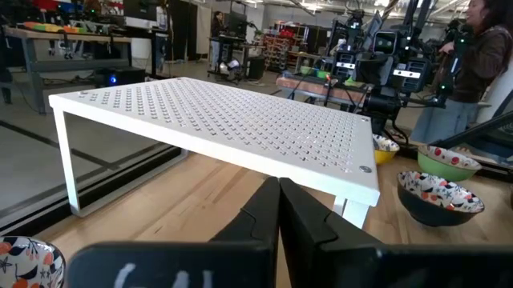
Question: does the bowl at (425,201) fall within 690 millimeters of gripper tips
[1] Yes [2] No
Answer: [1] Yes

